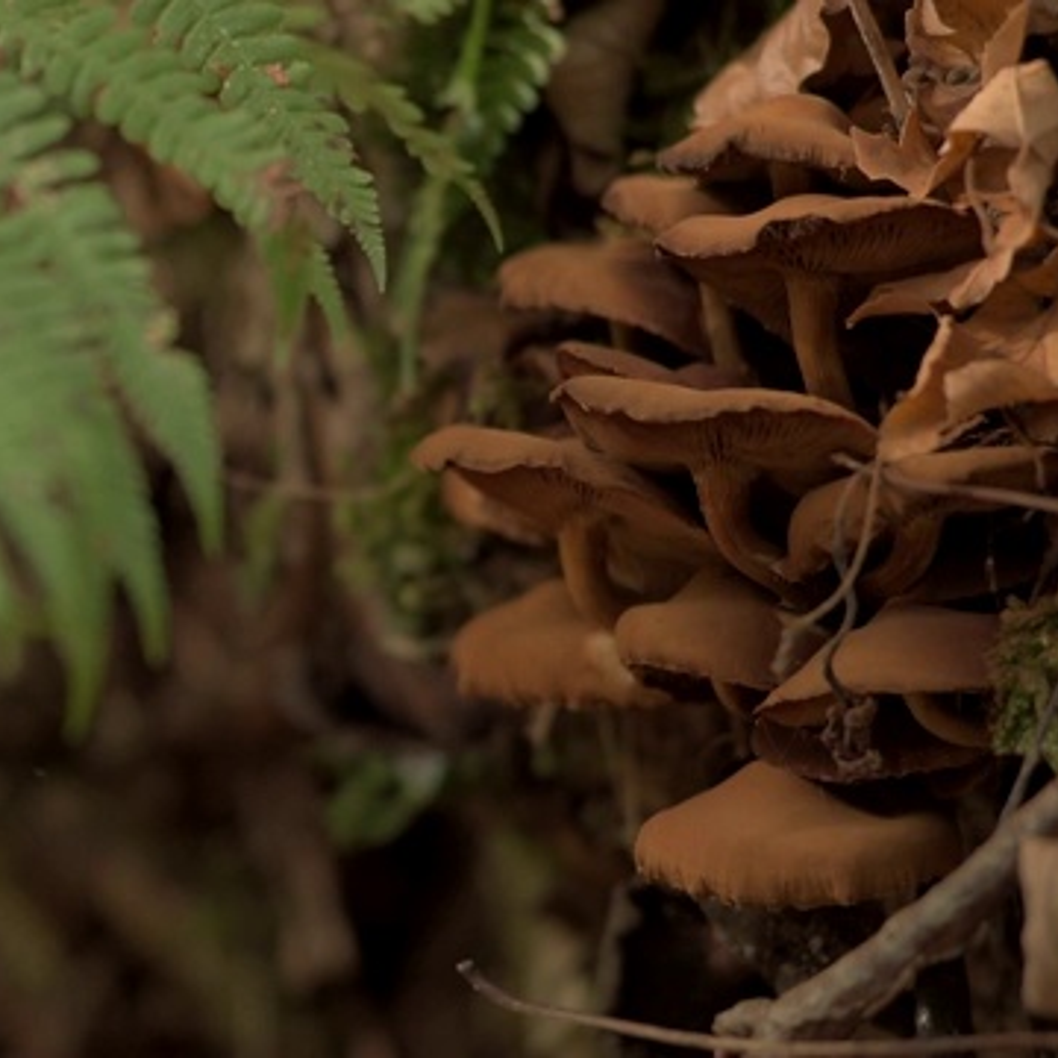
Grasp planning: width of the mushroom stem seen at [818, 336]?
about 0.7 centimeters
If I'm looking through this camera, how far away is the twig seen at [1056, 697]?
about 40.9 centimeters
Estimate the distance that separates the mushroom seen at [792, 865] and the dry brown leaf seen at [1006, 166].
about 10.1 centimeters
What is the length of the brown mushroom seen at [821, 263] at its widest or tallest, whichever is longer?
about 4.5 centimeters
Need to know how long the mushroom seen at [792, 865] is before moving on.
about 4.5 centimeters
